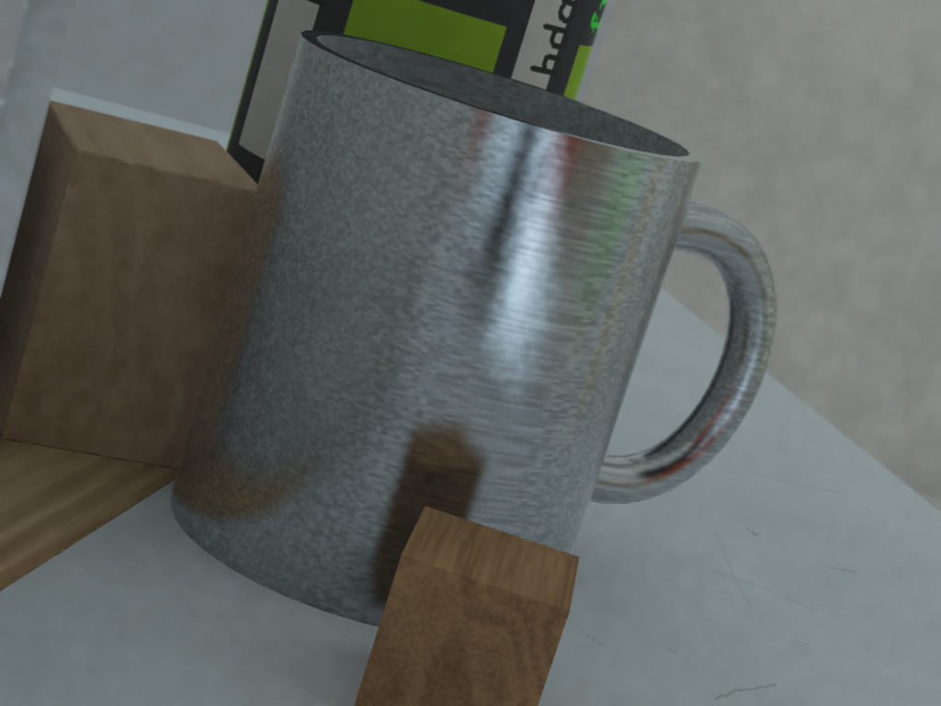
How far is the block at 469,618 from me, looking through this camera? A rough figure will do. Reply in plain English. The camera sees the block at 469,618 at a depth of 29 centimetres.
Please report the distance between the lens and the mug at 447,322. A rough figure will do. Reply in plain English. Seen from the camera, the mug at 447,322 lies at a depth of 32 centimetres.
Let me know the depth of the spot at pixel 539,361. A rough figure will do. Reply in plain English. The distance between the lens and the spot at pixel 539,361 is 33 centimetres.
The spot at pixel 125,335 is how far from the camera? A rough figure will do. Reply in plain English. From where the picture was taken, the spot at pixel 125,335 is about 37 centimetres away.
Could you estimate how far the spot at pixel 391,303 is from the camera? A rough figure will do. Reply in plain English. From the lens, the spot at pixel 391,303 is about 32 centimetres away.
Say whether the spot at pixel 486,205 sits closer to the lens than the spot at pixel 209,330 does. yes
